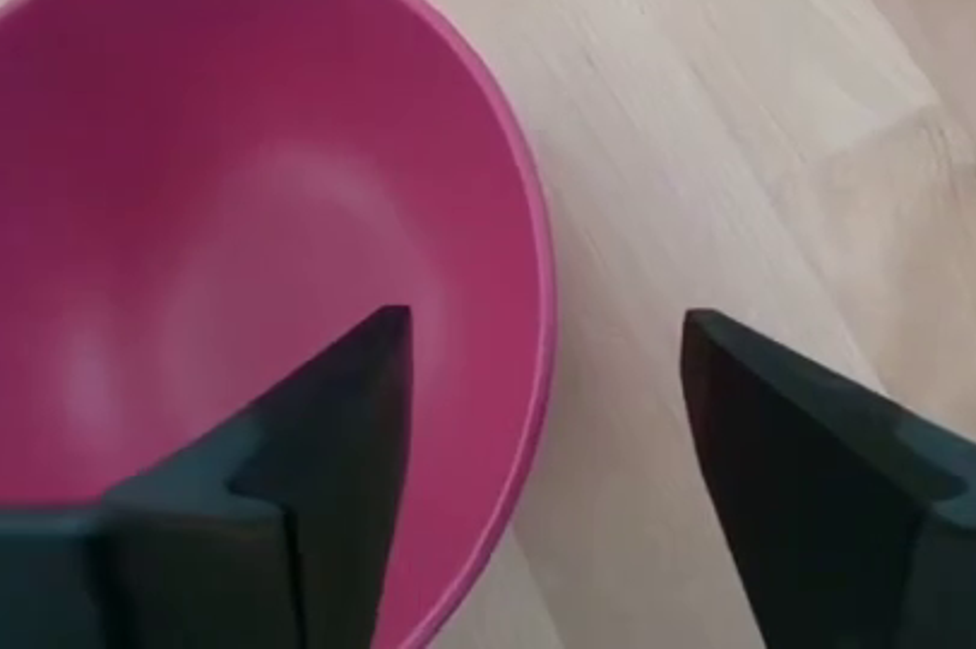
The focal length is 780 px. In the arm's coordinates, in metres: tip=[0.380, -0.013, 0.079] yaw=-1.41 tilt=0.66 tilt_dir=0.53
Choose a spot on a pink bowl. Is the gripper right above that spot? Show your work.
Pink bowl: pixel (205, 159)
Where the gripper would land: (624, 375)
Gap right in the image ≈ -0.104 m
Gap up in the image ≈ 0.054 m
Image right, in the arm's axes = (cos(yaw), sin(yaw)) = (cos(-1.41), sin(-1.41)) = (0.160, -0.987)
Image up, in the arm's axes = (-sin(yaw), cos(yaw)) = (0.987, 0.160)
Move = gap right × image right + gap up × image up = -0.104 × (0.160, -0.987) + 0.054 × (0.987, 0.160) = (0.037, 0.111) m
Target = tip + move = (0.380, -0.013) + (0.037, 0.111) = (0.417, 0.098) m
Distance to move = √(0.037² + 0.111²) = 0.117 m
Lined up (within 0.02 m)? 0.117 ≥ 0.02, so no
